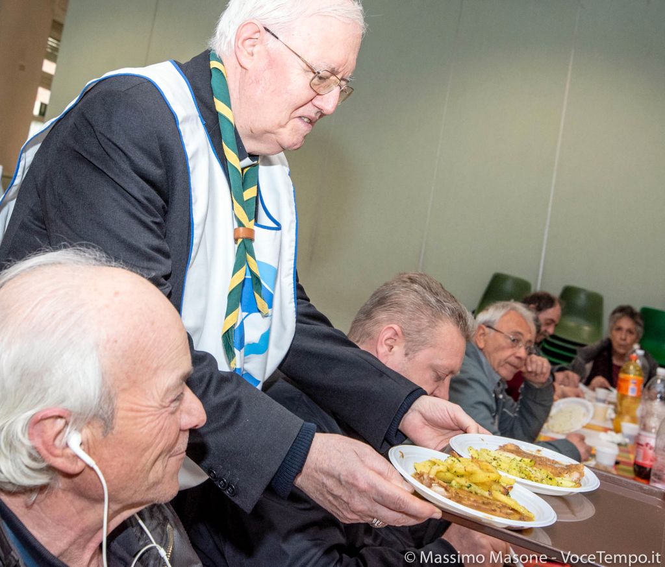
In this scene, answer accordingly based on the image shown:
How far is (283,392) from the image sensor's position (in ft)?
5.21

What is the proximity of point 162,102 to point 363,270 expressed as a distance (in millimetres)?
5066

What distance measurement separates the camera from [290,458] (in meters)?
1.06

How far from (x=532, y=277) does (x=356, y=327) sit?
14.6 ft

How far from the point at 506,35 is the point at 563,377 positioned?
11.0 feet

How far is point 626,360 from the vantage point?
16.2ft

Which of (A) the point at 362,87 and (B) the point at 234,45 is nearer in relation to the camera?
(B) the point at 234,45

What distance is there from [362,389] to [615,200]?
5153mm

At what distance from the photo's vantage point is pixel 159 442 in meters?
0.86

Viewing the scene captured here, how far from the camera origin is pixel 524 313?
9.96 feet

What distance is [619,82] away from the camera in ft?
19.9

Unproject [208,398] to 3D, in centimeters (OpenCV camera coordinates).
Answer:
(-18, 17, 103)

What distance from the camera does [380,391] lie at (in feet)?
4.90

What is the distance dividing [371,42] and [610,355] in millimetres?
3253

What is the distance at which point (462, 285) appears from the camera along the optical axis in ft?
20.2

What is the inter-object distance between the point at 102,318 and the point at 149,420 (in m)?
0.14

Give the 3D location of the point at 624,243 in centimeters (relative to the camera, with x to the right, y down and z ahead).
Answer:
(246, -34, 597)

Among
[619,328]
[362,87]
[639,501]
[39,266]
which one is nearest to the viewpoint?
[39,266]

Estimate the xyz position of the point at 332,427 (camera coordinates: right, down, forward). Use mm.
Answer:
(1, 317, 1554)

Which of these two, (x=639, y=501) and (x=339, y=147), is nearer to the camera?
(x=639, y=501)

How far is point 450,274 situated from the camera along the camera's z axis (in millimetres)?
6184

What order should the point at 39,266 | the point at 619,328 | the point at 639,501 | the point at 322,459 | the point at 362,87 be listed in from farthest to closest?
the point at 362,87
the point at 619,328
the point at 639,501
the point at 322,459
the point at 39,266

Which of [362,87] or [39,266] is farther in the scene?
[362,87]
